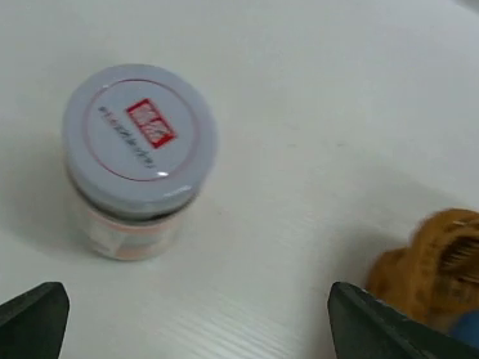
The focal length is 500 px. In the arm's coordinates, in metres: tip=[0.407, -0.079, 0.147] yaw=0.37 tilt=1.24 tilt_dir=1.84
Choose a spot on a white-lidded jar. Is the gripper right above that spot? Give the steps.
White-lidded jar: pixel (139, 128)
Spot straight below the gripper: (136, 348)
Error right in the picture ≈ -0.016 m
Error up in the picture ≈ 0.073 m
Picture right, in the arm's axes = (cos(yaw), sin(yaw)) = (cos(0.37), sin(0.37)) = (0.932, 0.362)
Picture up, in the arm's axes = (-sin(yaw), cos(yaw)) = (-0.362, 0.932)
Move = error right * picture right + error up * picture up = -0.016 * (0.932, 0.362) + 0.073 * (-0.362, 0.932) = (-0.041, 0.062) m
Goal = tip + move = (0.407, -0.079) + (-0.041, 0.062) = (0.366, -0.017) m
Length of the move = sqrt((-0.041)^2 + 0.062^2) = 0.074 m
Lined up (within 0.02 m)? 0.074 >= 0.02, so no
